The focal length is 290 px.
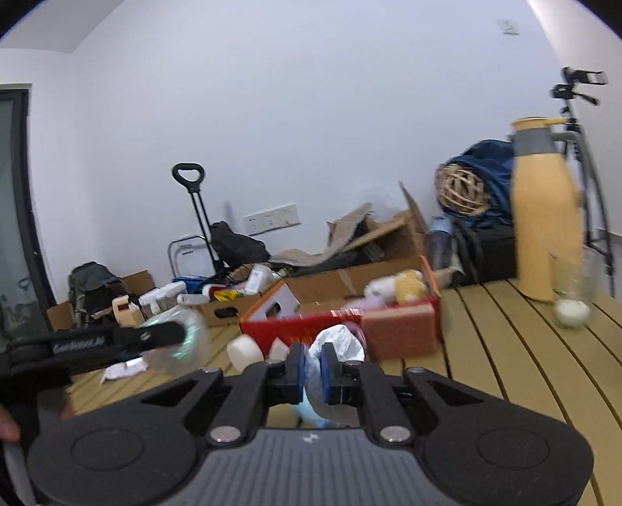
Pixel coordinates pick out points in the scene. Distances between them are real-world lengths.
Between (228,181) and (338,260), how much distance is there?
0.824 meters

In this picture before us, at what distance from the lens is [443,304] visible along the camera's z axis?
50.9 cm

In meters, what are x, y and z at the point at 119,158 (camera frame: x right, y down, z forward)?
(-1.170, -0.746, 1.355)

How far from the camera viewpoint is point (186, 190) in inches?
51.81

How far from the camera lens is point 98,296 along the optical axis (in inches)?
53.18

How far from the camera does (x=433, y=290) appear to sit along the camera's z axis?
41.2 centimetres

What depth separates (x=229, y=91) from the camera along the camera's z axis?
1.100 m

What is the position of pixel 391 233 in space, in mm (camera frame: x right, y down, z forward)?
(214, -128, 757)

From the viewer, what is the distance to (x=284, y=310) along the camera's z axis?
25.15 inches

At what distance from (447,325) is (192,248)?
1309 mm

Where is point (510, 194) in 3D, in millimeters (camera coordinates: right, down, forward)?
(647, -285, 753)

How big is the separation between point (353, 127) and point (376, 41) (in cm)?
42.6

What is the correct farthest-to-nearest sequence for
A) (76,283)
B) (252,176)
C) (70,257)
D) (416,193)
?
(70,257) → (76,283) → (252,176) → (416,193)

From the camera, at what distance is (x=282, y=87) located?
1.044m

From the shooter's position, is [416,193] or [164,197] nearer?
[416,193]

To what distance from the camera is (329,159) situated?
1.102 meters

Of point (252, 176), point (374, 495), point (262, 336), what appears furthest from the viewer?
point (252, 176)

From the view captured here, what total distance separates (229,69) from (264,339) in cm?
128.1

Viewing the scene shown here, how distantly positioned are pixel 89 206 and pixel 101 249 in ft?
1.072

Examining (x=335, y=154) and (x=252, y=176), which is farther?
(x=252, y=176)

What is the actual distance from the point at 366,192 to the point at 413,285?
68.7cm

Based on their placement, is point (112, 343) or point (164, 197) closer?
point (112, 343)

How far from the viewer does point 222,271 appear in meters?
1.065
